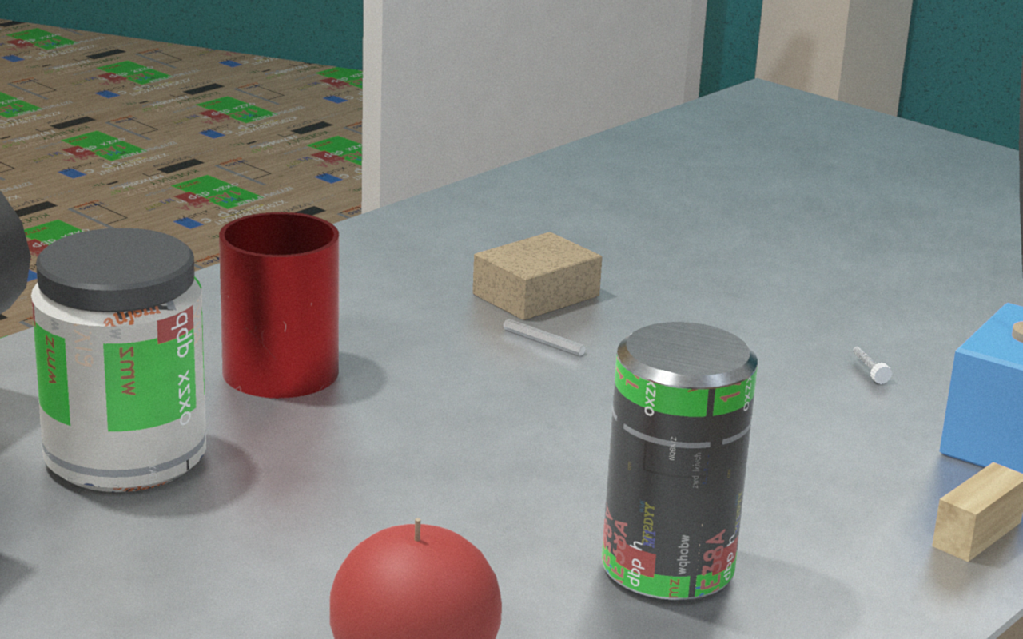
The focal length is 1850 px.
Estimate how far from the lens the box at (536,275) is. I need it in inches. Answer in a sentence.
=> The box at (536,275) appears at a camera distance of 46.1 inches.
From the camera, how far is the block at (979,512)? I need it in inches. Answer in a sentence.
=> Judging by eye, the block at (979,512) is 36.4 inches from the camera.
Depth to the mug at (280,303), please. I need it in inches. Answer in a sentence.
=> The photo places the mug at (280,303) at a depth of 41.0 inches.
Guess how far the surface at (289,461) is from the lens. I need it in inches. Answer in a sentence.
=> From the viewpoint of this photo, the surface at (289,461) is 39.3 inches away.
How far away from the viewer does the surface at (700,352) sit? I need it in inches. Answer in a sentence.
=> Looking through the camera, the surface at (700,352) is about 33.9 inches away.
